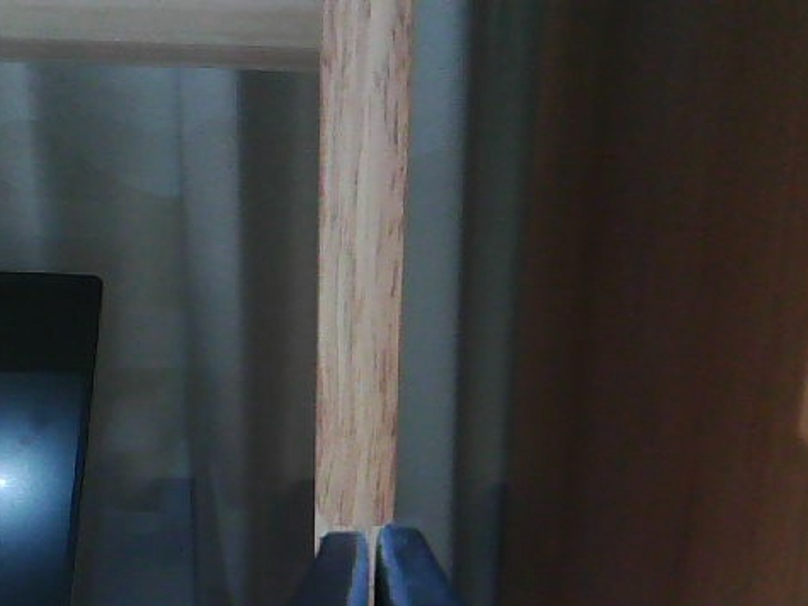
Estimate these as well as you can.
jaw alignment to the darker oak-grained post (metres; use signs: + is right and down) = -0.001, -0.032
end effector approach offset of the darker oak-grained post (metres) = 0.078
